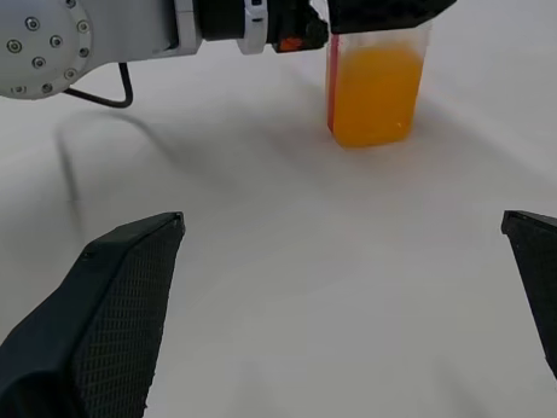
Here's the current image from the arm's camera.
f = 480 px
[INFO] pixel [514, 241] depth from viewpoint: 0.100 meters
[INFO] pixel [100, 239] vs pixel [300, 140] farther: pixel [300, 140]
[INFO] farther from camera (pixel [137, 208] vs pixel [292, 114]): pixel [292, 114]
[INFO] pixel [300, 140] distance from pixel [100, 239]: 0.257 meters
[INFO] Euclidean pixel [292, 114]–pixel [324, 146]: 0.046 meters
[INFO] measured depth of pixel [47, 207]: 0.284 meters
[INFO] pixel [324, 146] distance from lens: 0.323 meters
